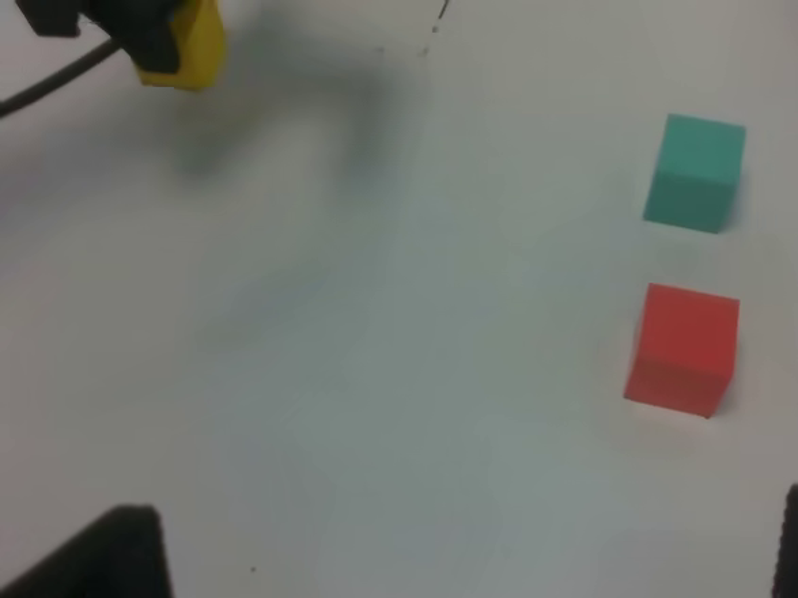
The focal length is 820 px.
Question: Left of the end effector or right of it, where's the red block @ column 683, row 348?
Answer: right

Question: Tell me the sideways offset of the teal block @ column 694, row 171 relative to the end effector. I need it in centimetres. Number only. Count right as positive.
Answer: 12.6

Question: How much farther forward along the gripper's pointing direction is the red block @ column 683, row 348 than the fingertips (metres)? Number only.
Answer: 0.221

